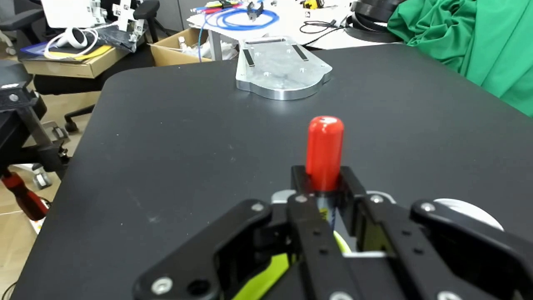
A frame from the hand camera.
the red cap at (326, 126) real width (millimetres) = 18
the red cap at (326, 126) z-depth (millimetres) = 157
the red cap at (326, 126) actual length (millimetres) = 40
